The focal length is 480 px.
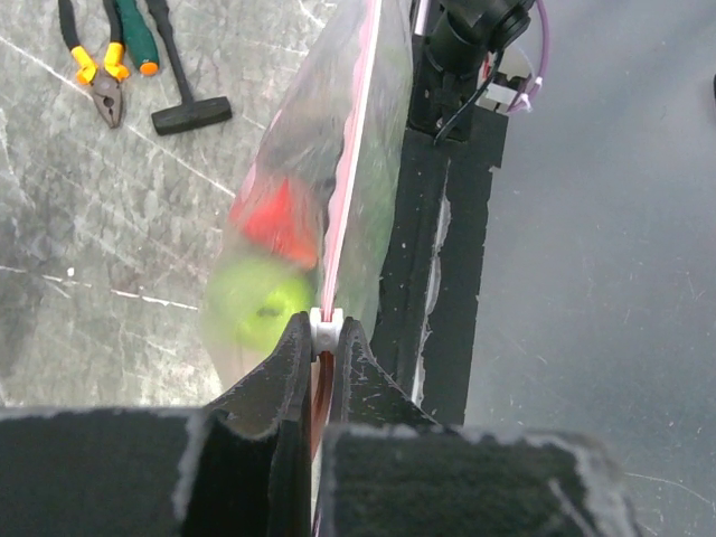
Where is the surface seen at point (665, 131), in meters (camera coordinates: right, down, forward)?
(0.381, -0.170, 0.598)

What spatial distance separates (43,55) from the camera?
1.481ft

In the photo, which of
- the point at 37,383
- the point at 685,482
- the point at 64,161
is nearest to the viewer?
the point at 37,383

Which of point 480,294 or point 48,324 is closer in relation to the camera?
point 48,324

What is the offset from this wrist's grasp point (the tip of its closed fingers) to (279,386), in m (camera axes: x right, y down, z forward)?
(-0.007, 0.004, -0.059)

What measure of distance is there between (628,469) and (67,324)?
55.8 centimetres

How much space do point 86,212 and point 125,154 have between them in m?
0.064

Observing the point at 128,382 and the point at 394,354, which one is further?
the point at 394,354

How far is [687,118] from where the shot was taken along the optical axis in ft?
2.005

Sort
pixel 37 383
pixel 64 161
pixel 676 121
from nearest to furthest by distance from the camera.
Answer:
1. pixel 37 383
2. pixel 64 161
3. pixel 676 121

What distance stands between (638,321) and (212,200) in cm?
47.2

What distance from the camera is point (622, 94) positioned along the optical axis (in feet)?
1.953

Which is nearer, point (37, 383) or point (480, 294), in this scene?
point (37, 383)

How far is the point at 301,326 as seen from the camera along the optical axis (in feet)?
0.423

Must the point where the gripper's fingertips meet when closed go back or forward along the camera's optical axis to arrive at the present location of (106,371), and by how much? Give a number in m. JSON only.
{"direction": "forward", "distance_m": 0.260}

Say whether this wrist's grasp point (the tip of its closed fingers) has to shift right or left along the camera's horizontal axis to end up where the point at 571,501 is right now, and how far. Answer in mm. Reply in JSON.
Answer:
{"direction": "right", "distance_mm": 21}

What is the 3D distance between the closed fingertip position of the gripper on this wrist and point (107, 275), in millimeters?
350

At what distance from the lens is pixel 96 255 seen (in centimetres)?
42.6

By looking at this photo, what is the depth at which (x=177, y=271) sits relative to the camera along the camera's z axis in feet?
1.440

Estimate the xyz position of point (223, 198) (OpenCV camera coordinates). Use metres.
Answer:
(-0.129, -0.067, 0.461)

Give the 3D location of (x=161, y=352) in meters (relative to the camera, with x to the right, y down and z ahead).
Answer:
(-0.173, 0.074, 0.422)

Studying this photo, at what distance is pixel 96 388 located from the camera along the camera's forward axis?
0.405 metres

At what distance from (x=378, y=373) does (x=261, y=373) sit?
2.3cm

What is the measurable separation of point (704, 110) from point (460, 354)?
47.2 cm

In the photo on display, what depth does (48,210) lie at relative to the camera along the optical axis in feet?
1.393

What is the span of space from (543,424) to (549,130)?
0.327 meters

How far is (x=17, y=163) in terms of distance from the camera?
16.81 inches
